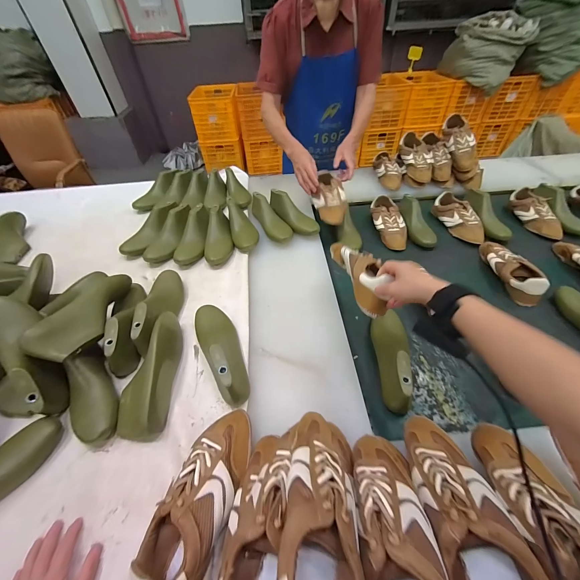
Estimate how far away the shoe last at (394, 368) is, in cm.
56.2
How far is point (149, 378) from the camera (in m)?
0.490
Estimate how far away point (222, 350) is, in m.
0.514
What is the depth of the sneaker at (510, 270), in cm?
73.2
